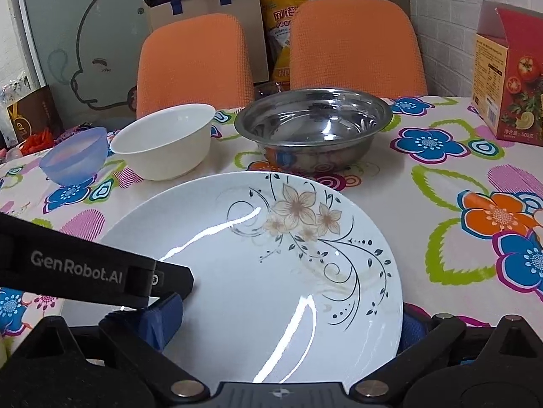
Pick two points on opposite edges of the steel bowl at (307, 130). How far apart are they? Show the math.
Actual span ≈ 11.7 cm
Opposite edges: (241, 135), (385, 126)
Span in the image = √((385 − 241)² + (135 − 126)²) = 144 px
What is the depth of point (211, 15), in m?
0.717
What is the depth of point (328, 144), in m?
0.231
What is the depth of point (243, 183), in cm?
18.7
